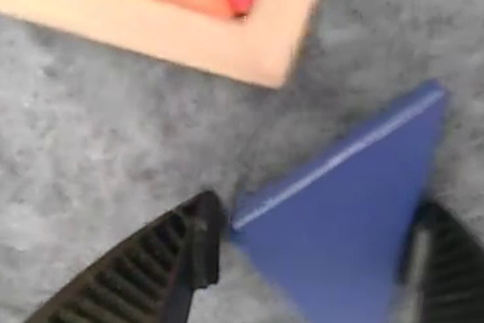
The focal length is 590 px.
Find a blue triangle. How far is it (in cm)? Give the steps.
Pixel: (322, 231)
Opposite edges: (260, 189), (407, 230)
Size in the image = √((407 - 260)² + (230 - 189)²) = 153 px
True size ≈ 2.9 cm
Distance = focal length · true size / size in the image = 590 · 2.9 / 153 = 11.2 cm
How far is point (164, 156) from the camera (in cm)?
11.8
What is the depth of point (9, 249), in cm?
12.7
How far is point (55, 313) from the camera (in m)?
0.091
